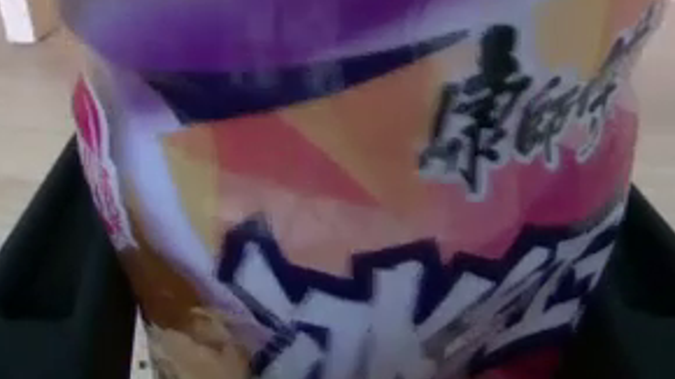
The distance from the camera to the spot at pixel (196, 159) is 6.6 centimetres.
A string stretched from the spot at pixel (152, 103) to the spot at pixel (513, 222) would measure 3.4 centimetres.
The scene depth at the spot at pixel (496, 201) is 6.9 centimetres.
The camera sees the spot at pixel (552, 359) at a depth of 8.8 centimetres.
